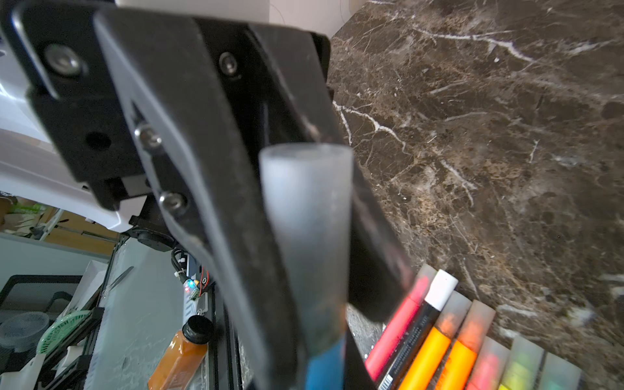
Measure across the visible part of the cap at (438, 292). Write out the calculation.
Actual size ~ 3.1 cm
Edge pixels: (431, 305), (449, 274)
Size in the image = sqrt((449 - 431)**2 + (305 - 274)**2) = 36 px
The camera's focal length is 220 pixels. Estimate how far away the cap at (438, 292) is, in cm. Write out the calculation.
Depth = focal length * actual size / size in the image = 220 * 3.1 / 36 = 18.9 cm
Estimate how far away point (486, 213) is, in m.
0.214
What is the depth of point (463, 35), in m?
0.311
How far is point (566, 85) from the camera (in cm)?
21.8
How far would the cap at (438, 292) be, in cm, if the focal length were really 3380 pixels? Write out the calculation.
Depth = focal length * actual size / size in the image = 3380 * 3.1 / 36 = 291.1 cm
